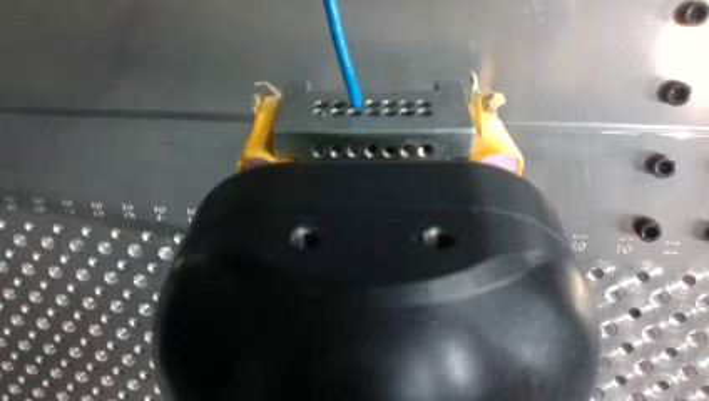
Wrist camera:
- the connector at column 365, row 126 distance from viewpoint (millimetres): 119
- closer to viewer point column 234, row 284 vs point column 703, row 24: point column 234, row 284
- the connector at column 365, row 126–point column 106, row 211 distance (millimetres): 232
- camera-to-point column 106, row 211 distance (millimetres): 296
